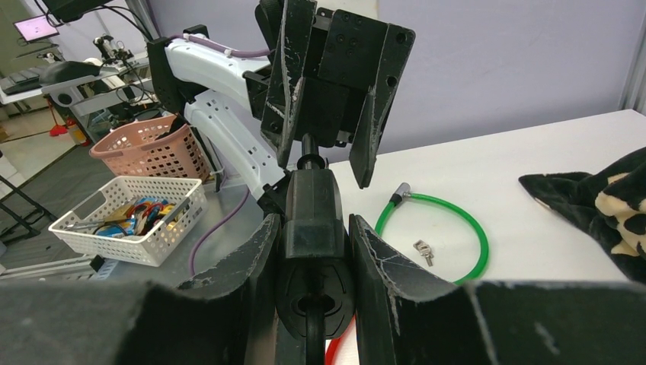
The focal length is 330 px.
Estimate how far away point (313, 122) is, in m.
0.251
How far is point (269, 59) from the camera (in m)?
0.393
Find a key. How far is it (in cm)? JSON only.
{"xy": [423, 247], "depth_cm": 55.1}
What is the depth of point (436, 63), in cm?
73.4
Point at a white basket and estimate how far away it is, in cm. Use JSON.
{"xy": [146, 251], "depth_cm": 63.4}
